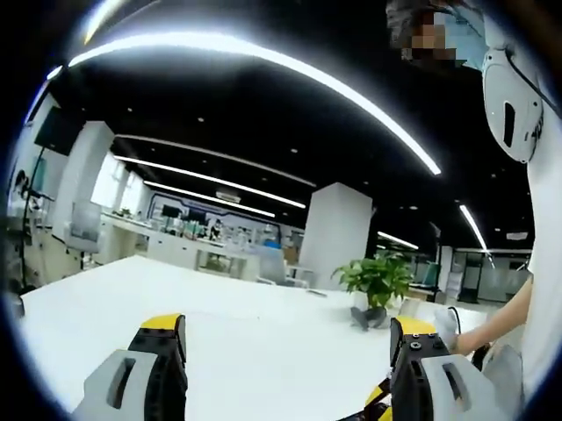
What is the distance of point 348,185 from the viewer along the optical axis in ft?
10.19

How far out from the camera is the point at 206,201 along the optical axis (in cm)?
427.3

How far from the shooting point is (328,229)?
299.2cm

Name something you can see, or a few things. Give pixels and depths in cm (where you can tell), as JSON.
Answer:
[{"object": "potted plant", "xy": [378, 281], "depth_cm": 69.9}, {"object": "white shirt", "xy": [544, 288]}, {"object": "table", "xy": [246, 342], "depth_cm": 40.0}]

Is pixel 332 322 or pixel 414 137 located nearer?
pixel 332 322

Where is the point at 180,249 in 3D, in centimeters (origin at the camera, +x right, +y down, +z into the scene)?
(-141.1, 31.3, 206.8)

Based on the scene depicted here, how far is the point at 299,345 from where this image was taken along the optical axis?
44.4 centimetres

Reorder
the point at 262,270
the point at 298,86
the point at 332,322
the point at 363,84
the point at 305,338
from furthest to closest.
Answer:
1. the point at 262,270
2. the point at 298,86
3. the point at 363,84
4. the point at 332,322
5. the point at 305,338

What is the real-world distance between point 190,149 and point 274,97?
1.90m

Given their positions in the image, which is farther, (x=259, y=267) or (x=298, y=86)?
(x=259, y=267)

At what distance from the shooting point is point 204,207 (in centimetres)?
422.1

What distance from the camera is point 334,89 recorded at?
1.28 m

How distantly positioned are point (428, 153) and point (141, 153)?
4.90 m

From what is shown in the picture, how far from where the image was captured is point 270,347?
1.321 ft

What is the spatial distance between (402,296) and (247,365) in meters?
0.73

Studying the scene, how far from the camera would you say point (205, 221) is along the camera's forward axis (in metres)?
4.11

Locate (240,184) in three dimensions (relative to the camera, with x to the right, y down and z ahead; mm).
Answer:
(-1133, -907, 3997)

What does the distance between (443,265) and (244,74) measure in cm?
640.5
